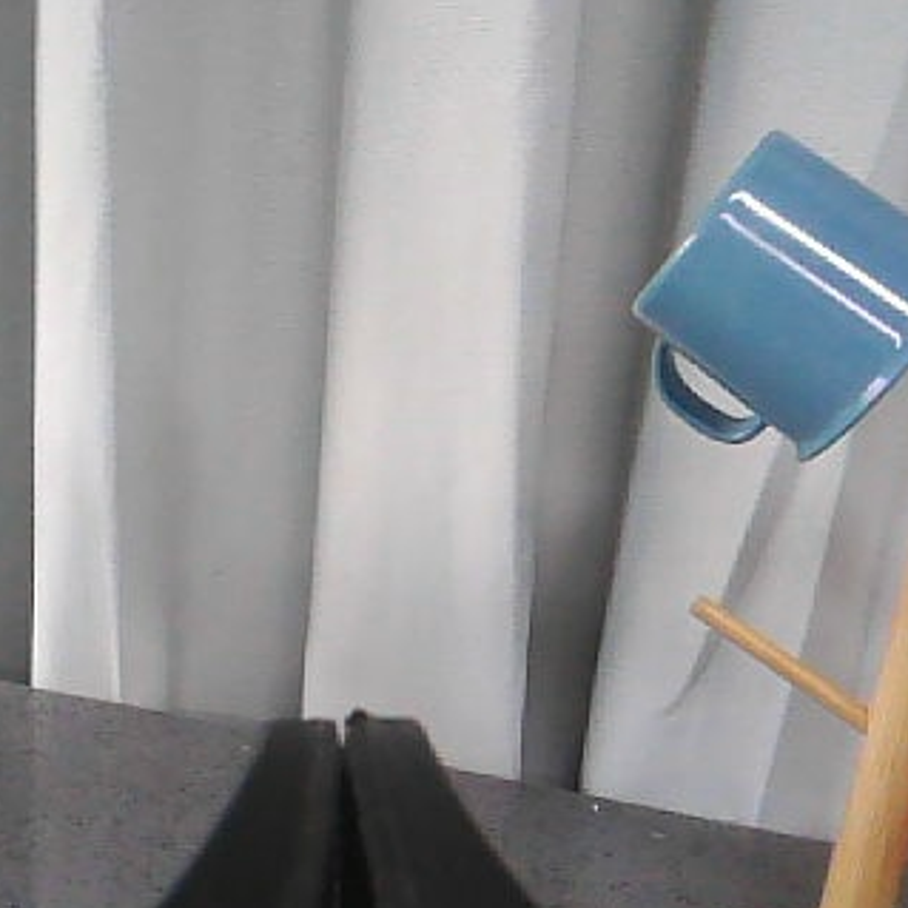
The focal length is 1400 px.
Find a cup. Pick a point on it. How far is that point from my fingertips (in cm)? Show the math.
Where the fingertips would meet: at (370, 867), depth ~ 11.7 cm
Cup: at (804, 294), depth ~ 37.2 cm
Forward = object depth - fingertip depth = 37.2 - 11.7 = 25.5 cm
Right of the fingertips ~ 12.1 cm
Down from the fingertips ~ -8.2 cm
Distance = sqrt(forward**2 + right**2 + down**2) = sqrt(25.5**2 + 12.1**2 + (-8.2)**2) = 29.4 cm
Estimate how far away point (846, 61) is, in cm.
48.9
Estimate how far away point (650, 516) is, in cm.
58.4
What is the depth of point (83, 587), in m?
0.660
